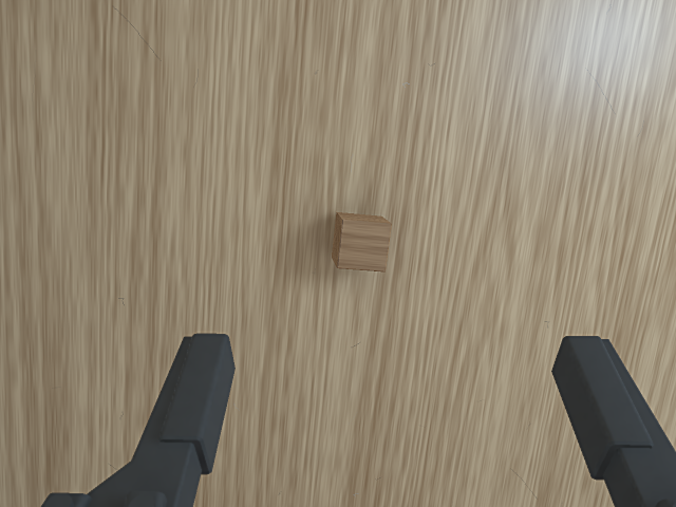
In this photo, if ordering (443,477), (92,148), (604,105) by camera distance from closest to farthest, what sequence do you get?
(92,148) → (604,105) → (443,477)

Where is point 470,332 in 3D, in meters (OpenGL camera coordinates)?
(0.094, -0.056, -0.380)

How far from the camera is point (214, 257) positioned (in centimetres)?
34.5

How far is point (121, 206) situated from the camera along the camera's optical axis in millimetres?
331

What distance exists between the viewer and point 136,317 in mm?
347

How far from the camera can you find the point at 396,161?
1.135 ft

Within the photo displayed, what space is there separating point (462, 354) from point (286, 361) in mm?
125

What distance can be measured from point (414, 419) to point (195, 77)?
0.276 metres

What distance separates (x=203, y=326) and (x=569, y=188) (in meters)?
0.265

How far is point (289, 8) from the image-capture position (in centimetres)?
31.8

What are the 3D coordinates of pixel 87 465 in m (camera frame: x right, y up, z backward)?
(-0.172, -0.145, -0.366)

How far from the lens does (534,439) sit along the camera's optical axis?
16.02 inches

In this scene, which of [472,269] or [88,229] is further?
[472,269]

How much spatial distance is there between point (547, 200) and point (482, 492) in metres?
0.228

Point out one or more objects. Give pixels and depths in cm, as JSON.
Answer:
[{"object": "block", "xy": [360, 242], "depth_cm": 32.3}]

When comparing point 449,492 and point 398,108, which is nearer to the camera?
point 398,108

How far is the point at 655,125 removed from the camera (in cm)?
36.3

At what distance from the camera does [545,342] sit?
389mm
